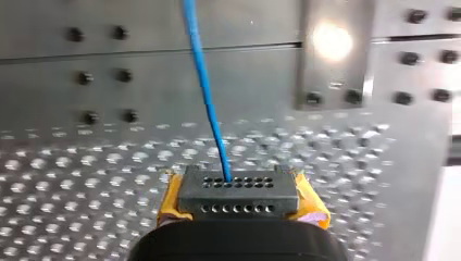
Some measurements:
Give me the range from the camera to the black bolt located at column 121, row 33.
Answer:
I'd estimate 232 mm.
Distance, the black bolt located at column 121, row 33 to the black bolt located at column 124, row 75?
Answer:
Roughly 29 mm in a straight line.
